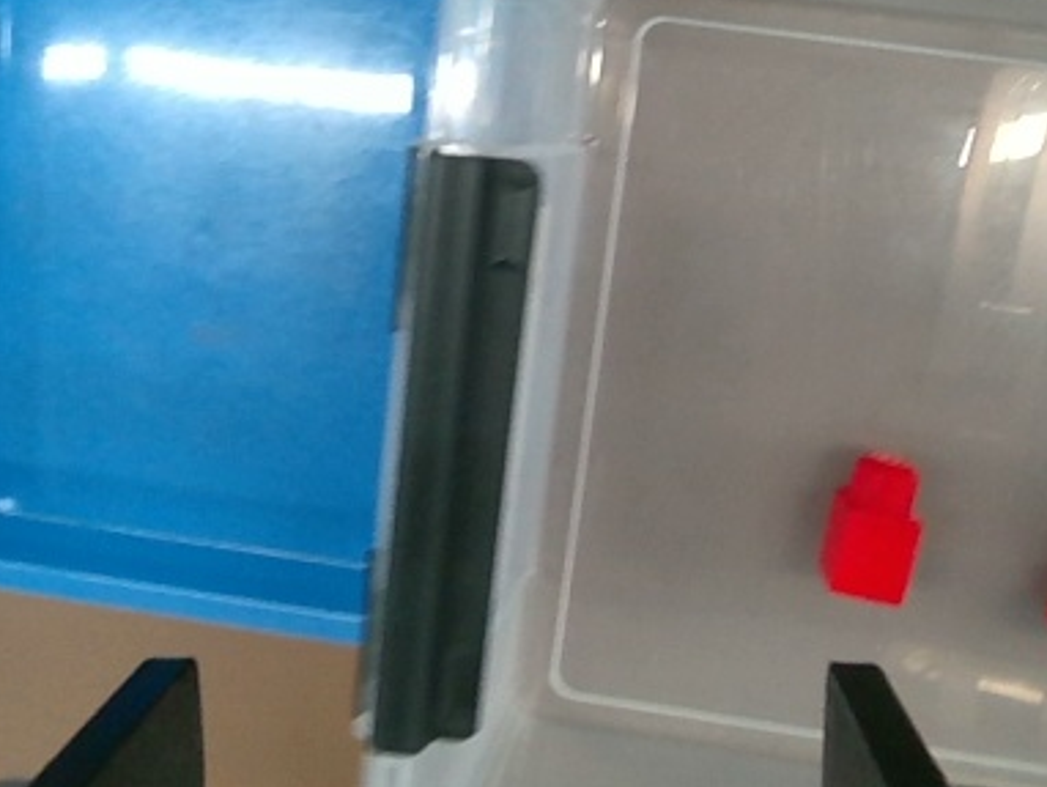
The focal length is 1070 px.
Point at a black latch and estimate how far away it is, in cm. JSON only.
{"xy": [448, 451], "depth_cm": 30.7}
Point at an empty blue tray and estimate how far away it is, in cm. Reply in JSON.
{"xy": [160, 256], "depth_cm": 48.3}
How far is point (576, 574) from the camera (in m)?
0.486
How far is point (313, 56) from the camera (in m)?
0.463
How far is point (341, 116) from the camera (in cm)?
46.5
